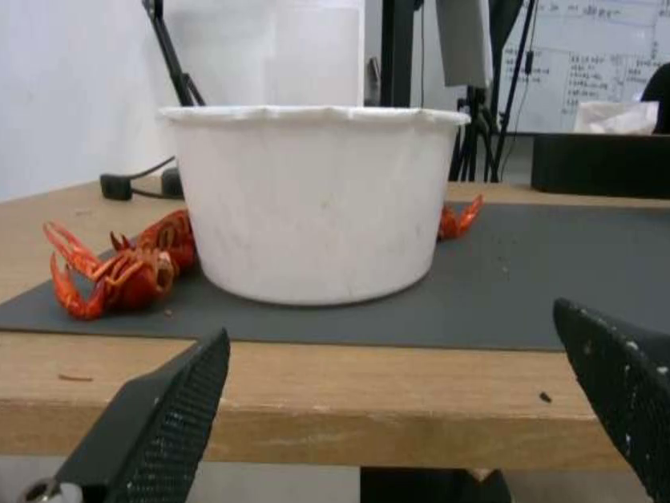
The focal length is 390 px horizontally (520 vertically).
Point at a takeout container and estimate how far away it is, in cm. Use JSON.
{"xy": [315, 201], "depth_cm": 22.2}
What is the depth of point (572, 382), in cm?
18.5
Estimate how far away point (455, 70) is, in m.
1.46
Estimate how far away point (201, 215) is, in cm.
25.2
